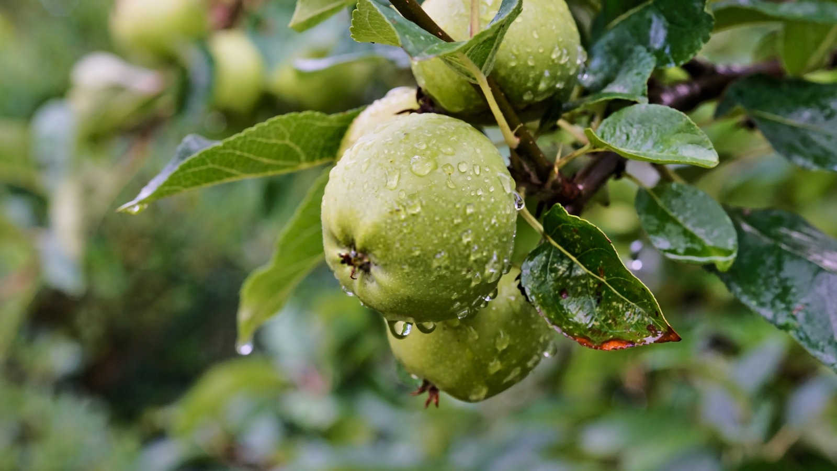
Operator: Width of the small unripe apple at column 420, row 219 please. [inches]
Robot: 2.1 in
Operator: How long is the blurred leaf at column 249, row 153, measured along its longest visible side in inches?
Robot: 3.2 in
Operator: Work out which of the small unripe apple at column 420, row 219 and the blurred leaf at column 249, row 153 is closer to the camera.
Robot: the small unripe apple
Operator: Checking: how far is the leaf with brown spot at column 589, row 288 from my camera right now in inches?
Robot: 11.0 in
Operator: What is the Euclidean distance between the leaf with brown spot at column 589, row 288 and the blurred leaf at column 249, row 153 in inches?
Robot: 4.6 in
